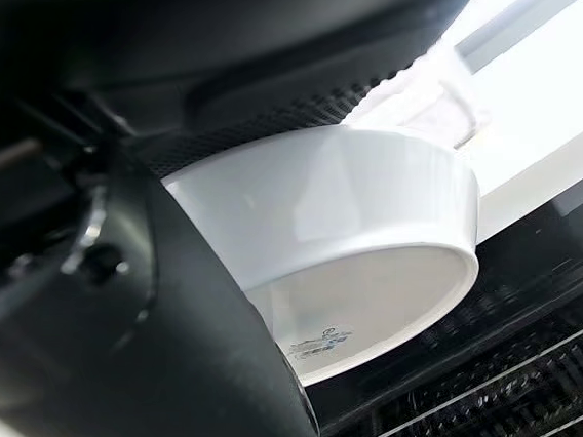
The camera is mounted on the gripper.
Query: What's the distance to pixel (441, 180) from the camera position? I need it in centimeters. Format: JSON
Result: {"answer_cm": 10.1}
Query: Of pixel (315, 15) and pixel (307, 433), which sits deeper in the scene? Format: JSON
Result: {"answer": "pixel (307, 433)"}
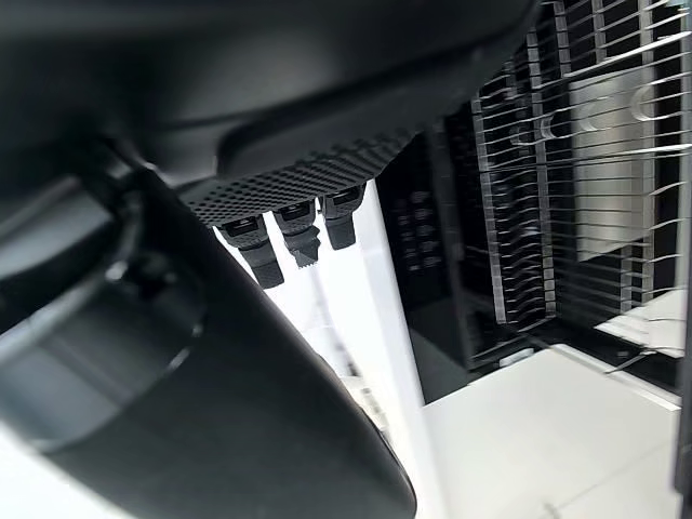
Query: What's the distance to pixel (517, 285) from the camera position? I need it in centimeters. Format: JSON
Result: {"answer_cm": 49.9}
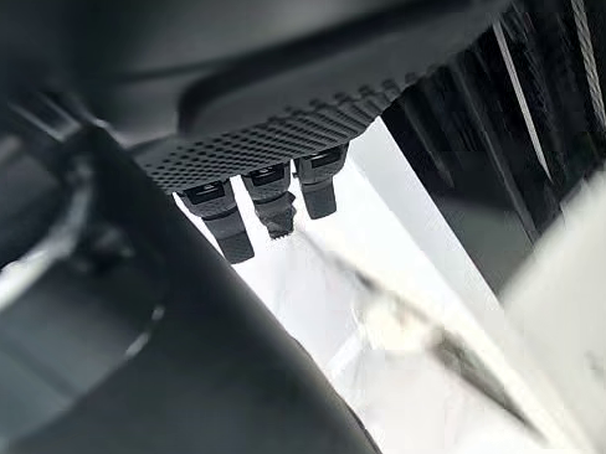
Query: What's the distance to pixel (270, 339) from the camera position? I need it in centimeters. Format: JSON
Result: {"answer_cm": 7.2}
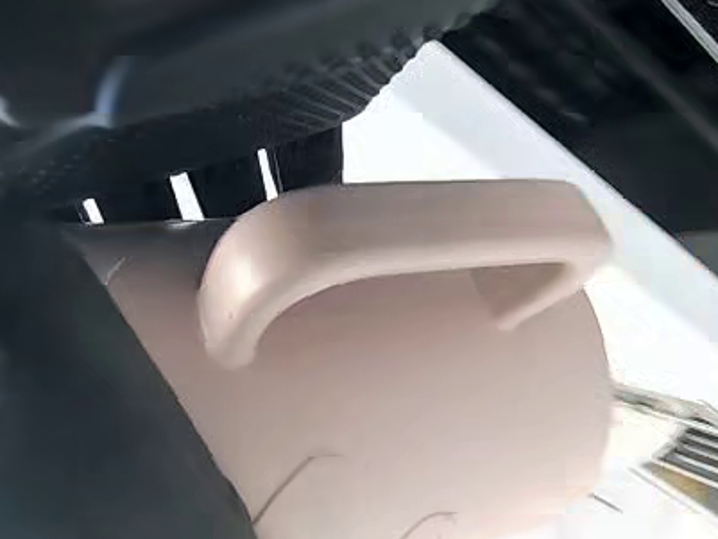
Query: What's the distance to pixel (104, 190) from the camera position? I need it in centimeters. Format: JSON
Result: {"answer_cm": 7.9}
